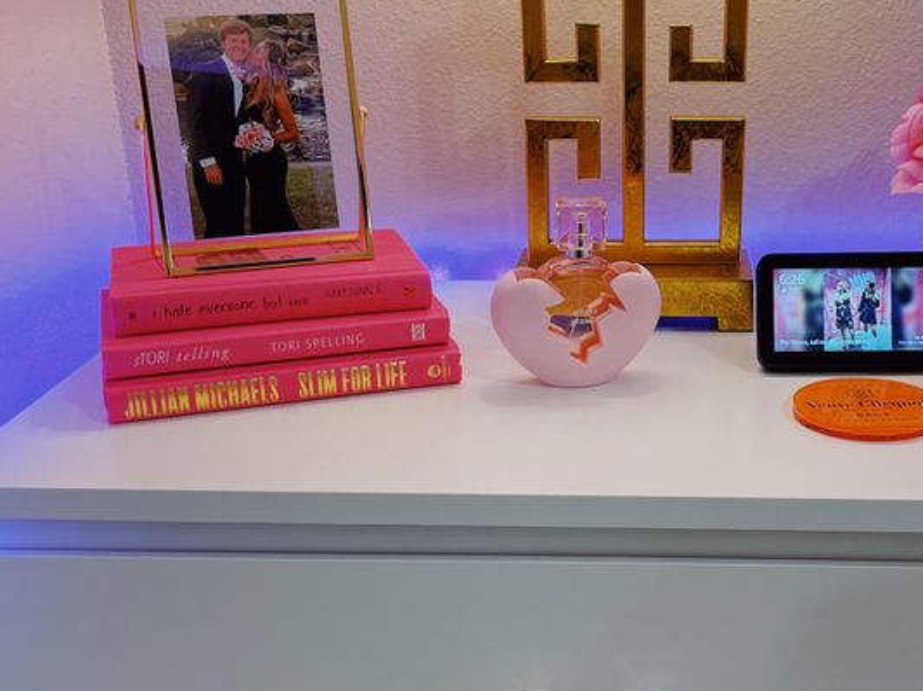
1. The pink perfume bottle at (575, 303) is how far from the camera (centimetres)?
123.0
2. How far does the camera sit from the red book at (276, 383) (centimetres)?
121.7
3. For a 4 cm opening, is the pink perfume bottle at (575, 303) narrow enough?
no
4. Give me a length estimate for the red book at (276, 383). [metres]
0.223
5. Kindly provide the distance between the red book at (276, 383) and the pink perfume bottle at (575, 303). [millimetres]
197
